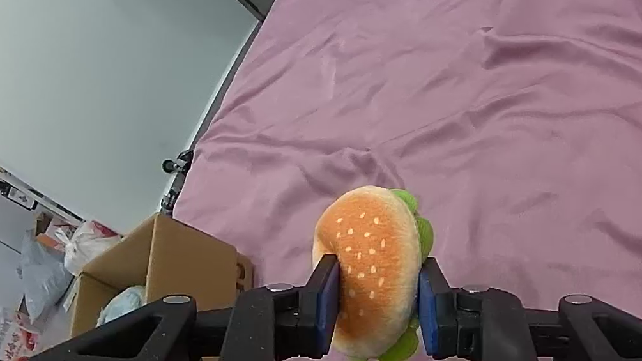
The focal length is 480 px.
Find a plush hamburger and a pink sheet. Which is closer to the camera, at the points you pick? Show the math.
Plush hamburger: at (375, 231), depth ≈ 13.4 cm
Pink sheet: at (641, 119), depth ≈ 22.9 cm
Depths: 13.4 < 22.9
Closer: plush hamburger
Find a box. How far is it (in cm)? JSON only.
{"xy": [169, 257], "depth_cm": 30.4}
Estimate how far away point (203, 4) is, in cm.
151.5
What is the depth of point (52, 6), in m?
1.107
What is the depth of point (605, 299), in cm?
19.4
